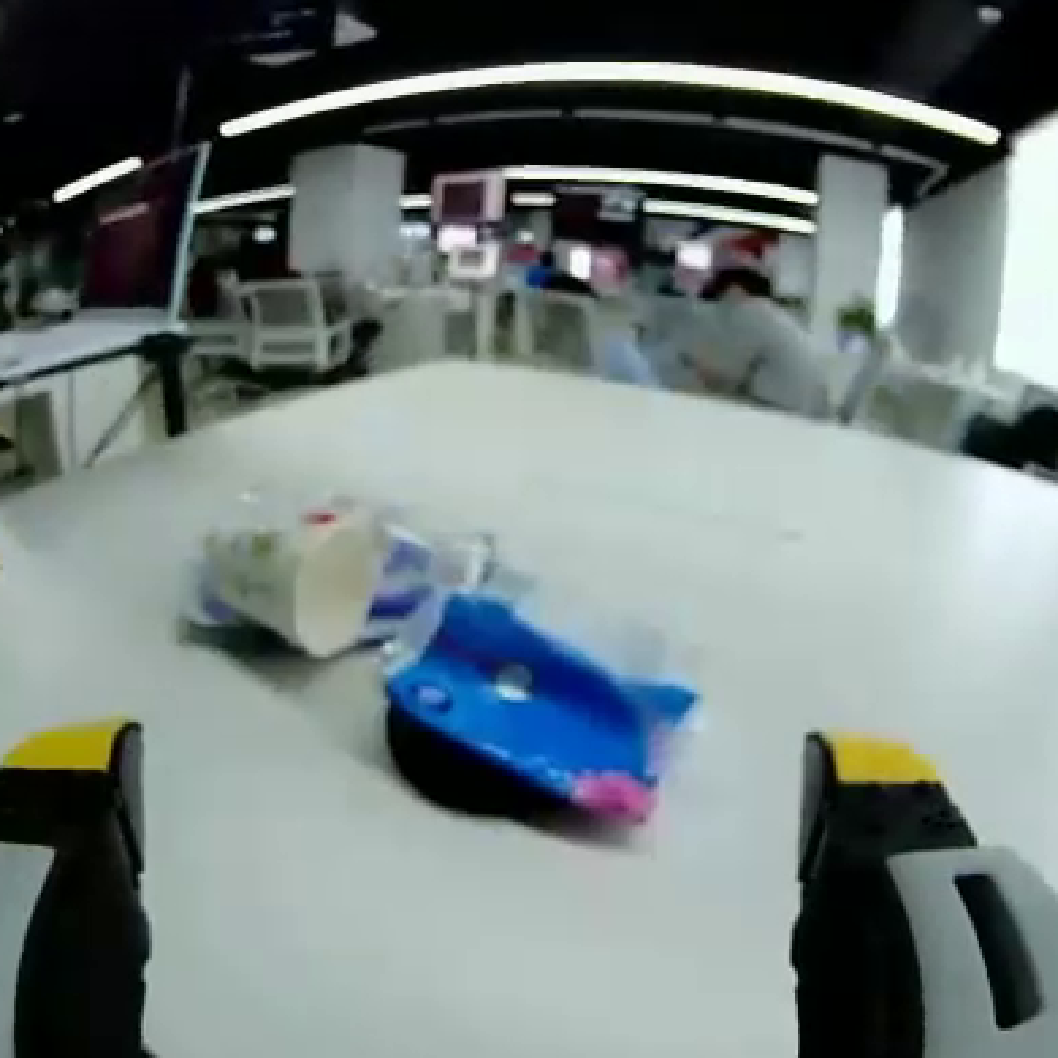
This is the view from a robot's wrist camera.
Along the camera's viewing axis, the tan paper cup is 0.9 ft out.
The tan paper cup has a width of 0.2 ft.
The segment joining the tan paper cup at (x=302, y=581) and the thin white strip at (x=565, y=71) has a length of 15.0 ft.
